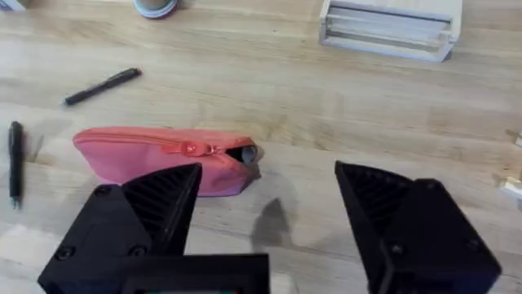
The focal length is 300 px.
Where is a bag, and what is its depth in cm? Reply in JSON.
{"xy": [163, 159], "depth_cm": 35.6}
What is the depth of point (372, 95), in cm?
43.4
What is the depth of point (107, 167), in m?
0.38
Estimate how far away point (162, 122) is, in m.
0.46
